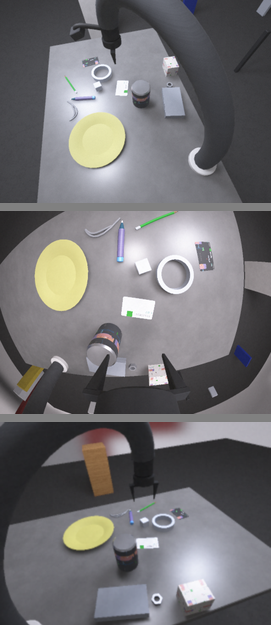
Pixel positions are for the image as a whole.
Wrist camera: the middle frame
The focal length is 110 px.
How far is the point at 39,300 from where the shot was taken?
29.6 centimetres

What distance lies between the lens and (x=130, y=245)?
0.806ft

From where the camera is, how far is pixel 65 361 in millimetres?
389

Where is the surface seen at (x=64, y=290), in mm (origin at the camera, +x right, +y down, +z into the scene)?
(-212, -65, 282)

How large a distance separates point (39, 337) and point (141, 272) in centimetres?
48.4

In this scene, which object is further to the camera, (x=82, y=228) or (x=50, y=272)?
(x=50, y=272)

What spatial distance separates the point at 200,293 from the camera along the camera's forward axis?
0.930 feet

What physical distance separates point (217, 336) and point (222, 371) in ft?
7.109

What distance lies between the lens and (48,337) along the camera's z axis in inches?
13.71

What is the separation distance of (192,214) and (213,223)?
0.077 m

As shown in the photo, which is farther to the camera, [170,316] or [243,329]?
[243,329]

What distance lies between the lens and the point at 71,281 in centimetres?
27.3

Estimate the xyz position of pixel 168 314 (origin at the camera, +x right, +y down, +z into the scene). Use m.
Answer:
(0.094, 0.007, 0.308)

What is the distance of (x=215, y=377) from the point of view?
1615 millimetres

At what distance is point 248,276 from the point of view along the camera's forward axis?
2.859ft

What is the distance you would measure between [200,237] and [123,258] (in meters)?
0.228
